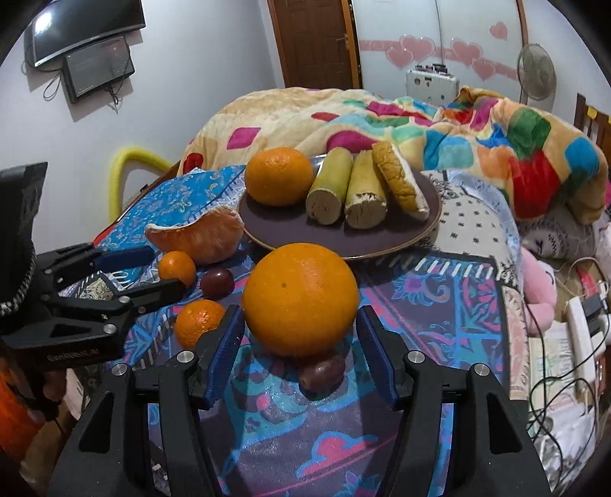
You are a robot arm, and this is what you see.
To make the small dark fruit seen at x=217, y=283 as far from the camera as the orange seen at x=300, y=297, which way would the small dark fruit seen at x=217, y=283 need to move, away from the camera or toward the camera? Answer in JSON.

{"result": "toward the camera"}

Is `depth(the small dark fruit seen at x=217, y=283) - depth(the orange seen at x=300, y=297)` negative or positive? Answer in JSON.

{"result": "positive"}

If each had a box made to fit it snugly and you swapped their boxes, which would not fit in its new box, the orange seen at x=300, y=297 or the small dark fruit seen at x=217, y=283? Answer in JSON.

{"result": "the orange"}

